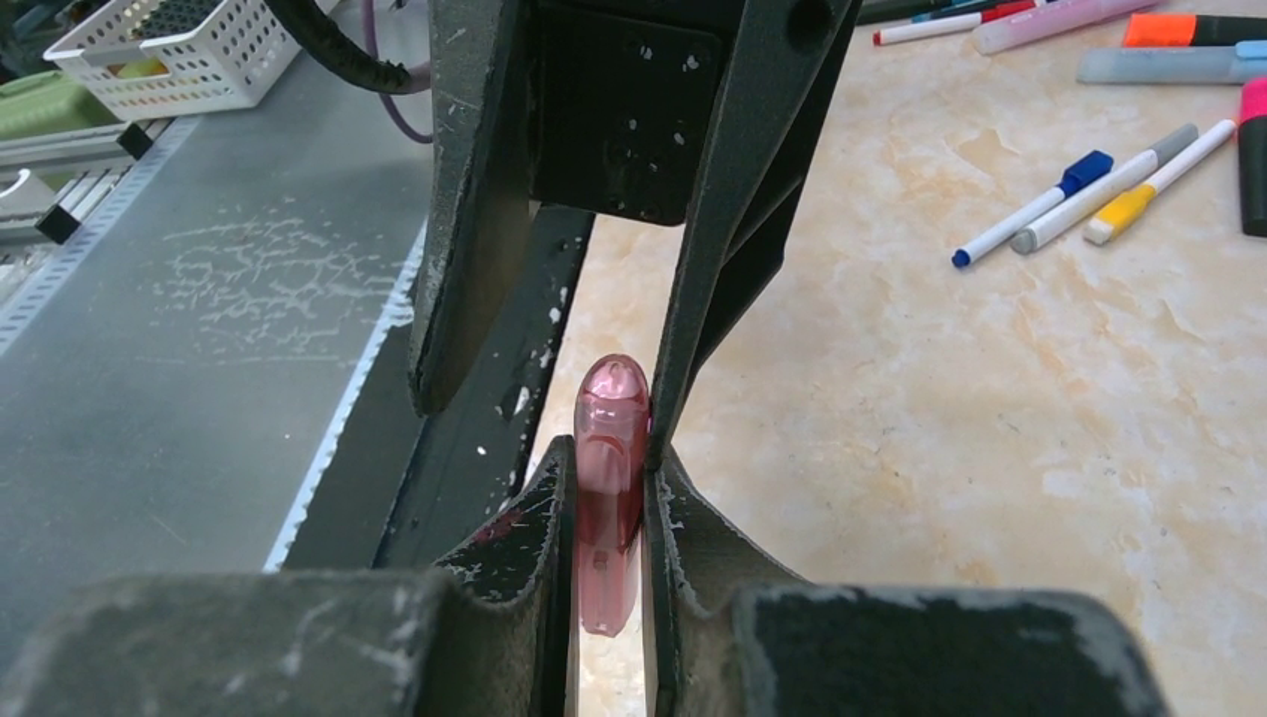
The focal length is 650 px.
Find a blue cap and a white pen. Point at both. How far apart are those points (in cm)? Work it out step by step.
Blue cap: at (1092, 165), depth ≈ 34.3 cm
White pen: at (1133, 172), depth ≈ 33.8 cm
Offset in the image plane ≈ 1.8 cm
Depth offset = 34.3 - 33.8 = 0.5 cm
Straight-line distance = sqrt(offset in the image plane^2 + depth offset^2) = sqrt(1.8^2 + 0.5^2) = 1.9 cm
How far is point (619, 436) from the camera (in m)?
0.109
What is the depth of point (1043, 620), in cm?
3.3
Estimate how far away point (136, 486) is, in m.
0.389
